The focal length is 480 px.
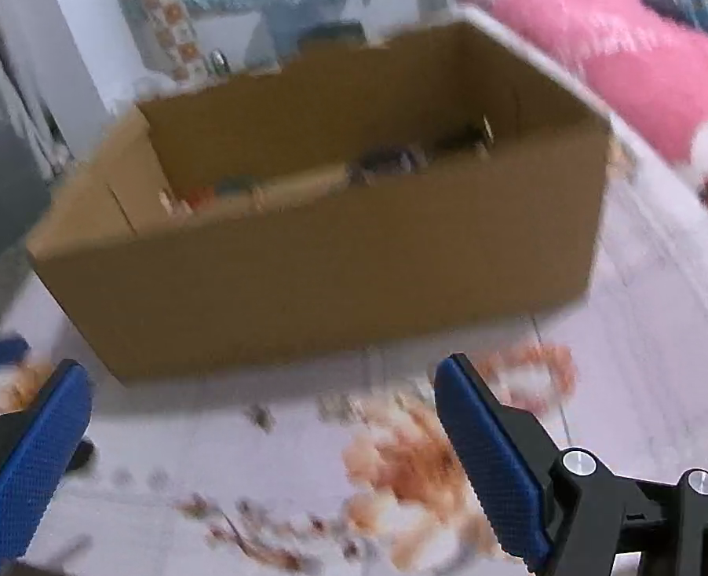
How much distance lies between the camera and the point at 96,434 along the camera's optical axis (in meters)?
0.262

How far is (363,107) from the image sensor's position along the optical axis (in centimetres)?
38.5

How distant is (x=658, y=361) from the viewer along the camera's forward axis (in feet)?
0.720

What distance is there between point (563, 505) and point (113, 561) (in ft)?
0.750

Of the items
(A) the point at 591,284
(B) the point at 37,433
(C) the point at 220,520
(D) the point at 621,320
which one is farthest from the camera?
(A) the point at 591,284

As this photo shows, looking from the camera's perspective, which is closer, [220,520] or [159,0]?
[220,520]

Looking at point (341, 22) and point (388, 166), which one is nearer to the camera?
point (388, 166)

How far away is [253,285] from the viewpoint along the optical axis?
22.3 cm

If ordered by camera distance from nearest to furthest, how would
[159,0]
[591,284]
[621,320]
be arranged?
[621,320]
[591,284]
[159,0]

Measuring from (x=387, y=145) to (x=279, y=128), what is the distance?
96 millimetres

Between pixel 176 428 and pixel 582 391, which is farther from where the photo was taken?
pixel 176 428

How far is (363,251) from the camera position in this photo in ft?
0.702

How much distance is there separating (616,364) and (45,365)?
382 millimetres

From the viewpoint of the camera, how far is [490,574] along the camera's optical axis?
0.582ft

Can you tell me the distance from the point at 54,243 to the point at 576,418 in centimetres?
30.1

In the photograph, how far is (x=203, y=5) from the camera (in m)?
1.881

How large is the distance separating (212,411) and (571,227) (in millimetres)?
218

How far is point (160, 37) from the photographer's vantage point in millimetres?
1816

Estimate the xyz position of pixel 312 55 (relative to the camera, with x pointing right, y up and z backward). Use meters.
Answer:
(-0.029, 0.184, -0.352)

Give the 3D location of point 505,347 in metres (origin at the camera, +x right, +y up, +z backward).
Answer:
(0.086, -0.034, -0.260)

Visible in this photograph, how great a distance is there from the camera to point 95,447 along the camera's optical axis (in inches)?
10.05

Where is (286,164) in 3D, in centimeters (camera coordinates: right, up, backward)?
(-5.9, 10.9, -41.3)

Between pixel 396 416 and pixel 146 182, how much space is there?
285 mm
